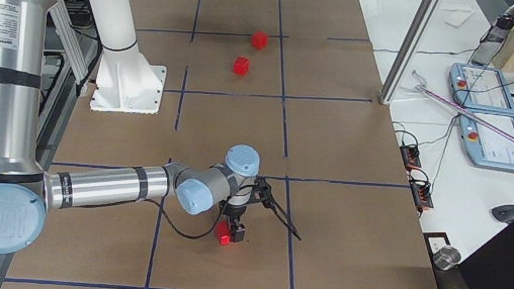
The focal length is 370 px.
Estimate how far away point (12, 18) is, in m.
0.544
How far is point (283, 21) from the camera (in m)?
1.775
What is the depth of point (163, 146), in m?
1.318
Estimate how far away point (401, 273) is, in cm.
105.0
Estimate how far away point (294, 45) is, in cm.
165.8
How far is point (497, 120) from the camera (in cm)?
149.3
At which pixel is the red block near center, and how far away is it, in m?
(241, 65), 1.518 m
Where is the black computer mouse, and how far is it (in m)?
(506, 213), 1.257 m
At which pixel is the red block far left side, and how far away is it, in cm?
(259, 38), 162.1 cm
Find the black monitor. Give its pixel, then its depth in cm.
(504, 277), 85.9 cm
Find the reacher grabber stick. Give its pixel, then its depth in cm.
(422, 87), 164.1 cm
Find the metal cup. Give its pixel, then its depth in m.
(445, 258), 1.085 m
